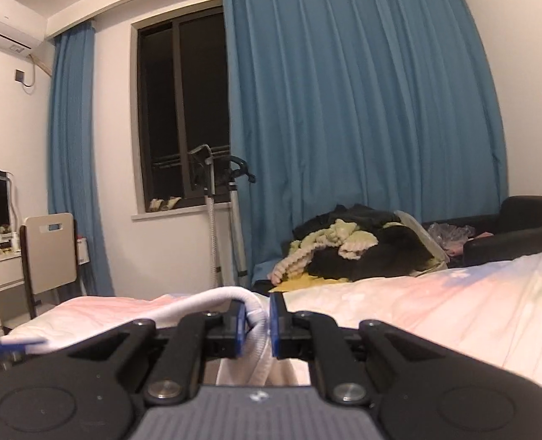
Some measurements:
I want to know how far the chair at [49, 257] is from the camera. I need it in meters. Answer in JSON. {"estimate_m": 1.145}
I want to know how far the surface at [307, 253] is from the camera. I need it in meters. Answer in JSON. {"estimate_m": 1.423}
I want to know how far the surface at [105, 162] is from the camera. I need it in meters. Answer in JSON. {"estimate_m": 1.895}
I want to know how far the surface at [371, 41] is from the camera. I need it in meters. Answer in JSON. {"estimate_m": 1.568}
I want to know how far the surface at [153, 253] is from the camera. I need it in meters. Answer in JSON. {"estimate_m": 1.892}
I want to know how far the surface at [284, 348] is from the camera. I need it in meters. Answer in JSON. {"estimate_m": 0.092}
